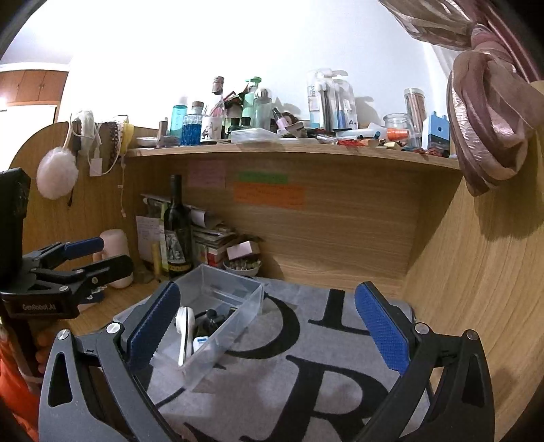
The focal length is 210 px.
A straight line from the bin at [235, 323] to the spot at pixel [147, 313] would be 0.280 m long.
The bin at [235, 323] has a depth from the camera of 0.326 m.
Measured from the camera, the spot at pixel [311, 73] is 0.420 m away.
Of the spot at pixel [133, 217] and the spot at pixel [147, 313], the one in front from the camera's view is the spot at pixel [147, 313].
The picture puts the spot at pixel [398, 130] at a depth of 0.279 m.
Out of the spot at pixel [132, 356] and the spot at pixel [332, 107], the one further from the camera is the spot at pixel [332, 107].
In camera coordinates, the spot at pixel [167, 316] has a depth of 0.091 m.
